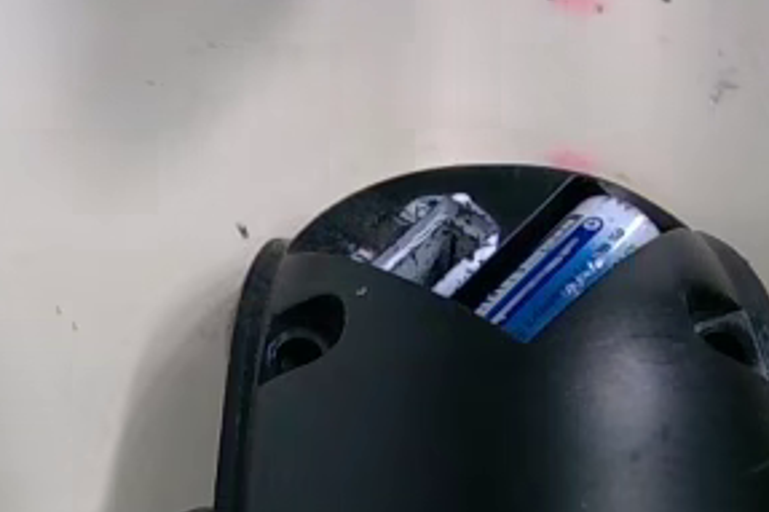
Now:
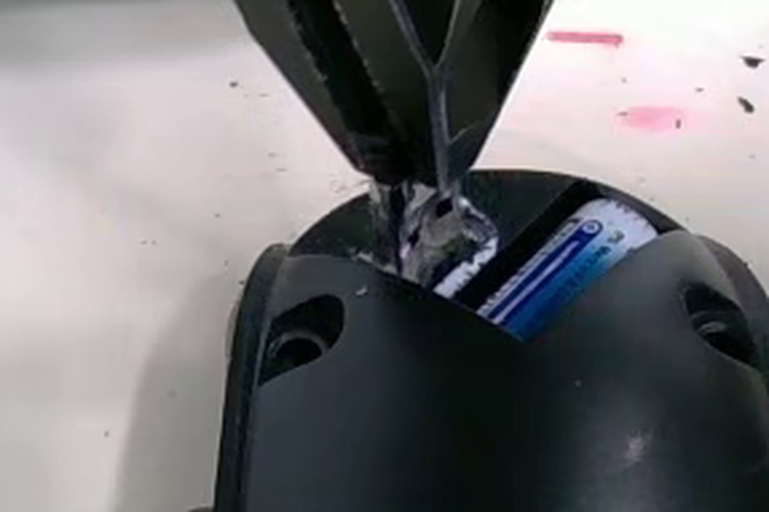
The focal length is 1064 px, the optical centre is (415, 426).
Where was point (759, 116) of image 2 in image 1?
[675, 6]
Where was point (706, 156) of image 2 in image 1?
[622, 39]
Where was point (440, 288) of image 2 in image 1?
moved
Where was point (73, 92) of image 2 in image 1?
out of view
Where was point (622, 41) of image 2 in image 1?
out of view
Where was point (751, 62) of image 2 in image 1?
out of view
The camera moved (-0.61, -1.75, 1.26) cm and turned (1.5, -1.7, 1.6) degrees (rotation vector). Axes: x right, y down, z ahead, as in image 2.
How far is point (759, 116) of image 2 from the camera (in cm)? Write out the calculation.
Match in image 1: (675, 6)
Lens distortion: small
With the camera's turn undone = (675, 6) rotated by (-1.5, 1.7, -1.6) degrees = (694, 27)
Disparity in y = 27 - 116 = -89 px
Pixels from centre = 27 - 426 = -399 px
Depth = (focal length × move down - pixels from centre × move ahead) / disparity = (1064 × (-1.75) - (-399) × 1.26) / (-89) = (-1862 - (-502.74)) / (-89) = -1359.26 / (-89) = 15.3 cm
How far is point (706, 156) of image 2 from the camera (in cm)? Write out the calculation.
Match in image 1: (622, 39)
Lens distortion: small
With the camera's turn undone = (622, 39) rotated by (-1.5, 1.7, -1.6) degrees = (642, 62)
Disparity in y = 62 - 156 = -94 px
Pixels from centre = 62 - 426 = -364 px
Depth = (focal length × move down - pixels from centre × move ahead) / disparity = (1064 × (-1.75) - (-364) × 1.26) / (-94) = (-1862 - (-458.64)) / (-94) = -1403.36 / (-94) = 14.9 cm
